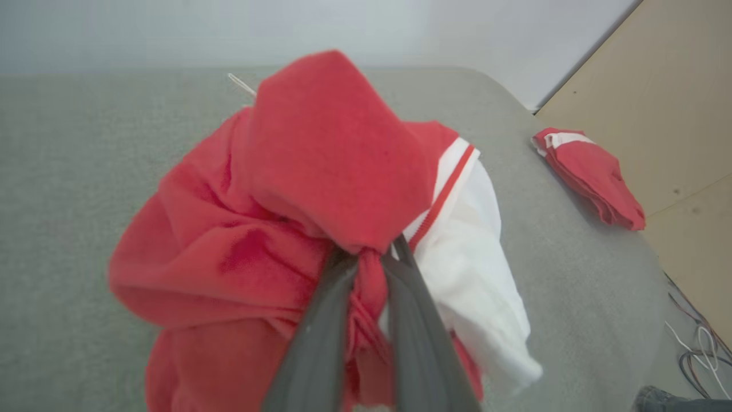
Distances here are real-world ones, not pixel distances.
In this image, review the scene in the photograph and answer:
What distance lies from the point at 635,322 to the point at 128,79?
1.794ft

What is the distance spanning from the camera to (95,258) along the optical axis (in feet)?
0.442

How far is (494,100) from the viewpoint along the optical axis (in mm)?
452

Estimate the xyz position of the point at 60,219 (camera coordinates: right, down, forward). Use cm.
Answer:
(-16.2, 0.1, 13.9)

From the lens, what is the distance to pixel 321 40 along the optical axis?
45.6 centimetres

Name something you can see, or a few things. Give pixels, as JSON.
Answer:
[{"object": "cloth", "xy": [320, 171]}]

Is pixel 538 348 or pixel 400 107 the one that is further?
pixel 400 107

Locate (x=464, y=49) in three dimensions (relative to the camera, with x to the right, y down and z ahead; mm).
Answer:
(233, -396, 641)

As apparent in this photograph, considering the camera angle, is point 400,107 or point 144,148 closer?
point 144,148

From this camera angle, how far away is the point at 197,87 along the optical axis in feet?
0.790

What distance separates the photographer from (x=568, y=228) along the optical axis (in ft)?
1.039

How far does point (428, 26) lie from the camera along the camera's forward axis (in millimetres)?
552

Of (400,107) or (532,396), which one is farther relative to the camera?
(400,107)

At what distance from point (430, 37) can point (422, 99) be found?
1.050 feet

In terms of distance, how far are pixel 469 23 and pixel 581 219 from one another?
19.42 inches

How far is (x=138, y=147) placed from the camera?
0.180m

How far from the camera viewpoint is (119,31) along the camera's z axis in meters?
0.304

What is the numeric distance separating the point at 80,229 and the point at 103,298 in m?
0.043
